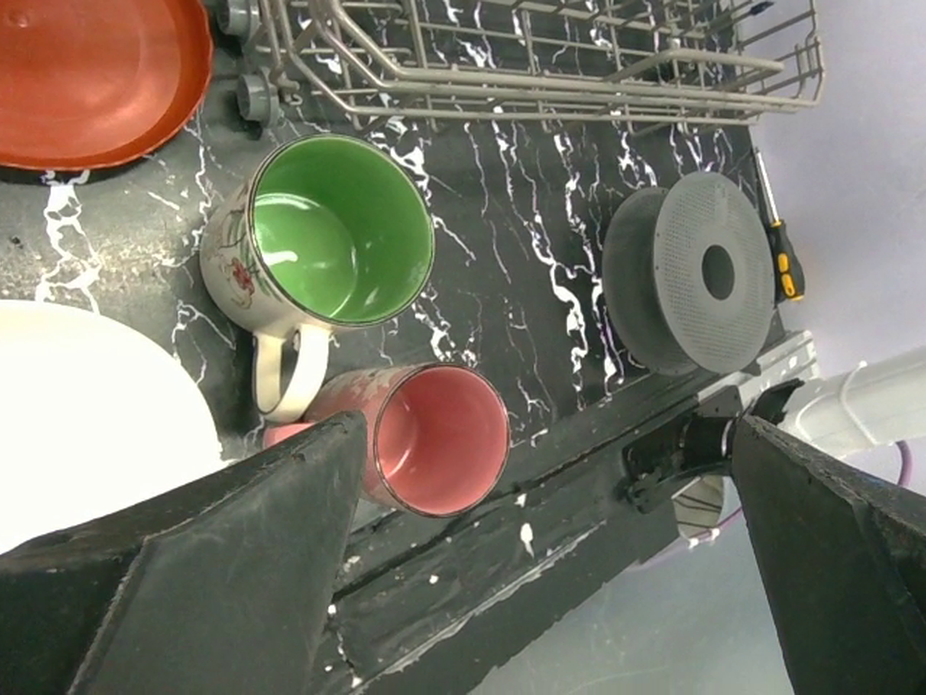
- Seen from the camera, would moving leftward make the gripper's sideways miss of the pink ceramic mug at <430, 404> worse?
= no
- Where, right or left, would the green-lined mug at <314, 257> be in a top-bottom flipped copy of the picture?
= left
- After a pan to centre the red-orange plate at <80, 71> that goes twice as far as needed, on which side of centre does the red-orange plate at <80, 71> end up, right or left?
= right
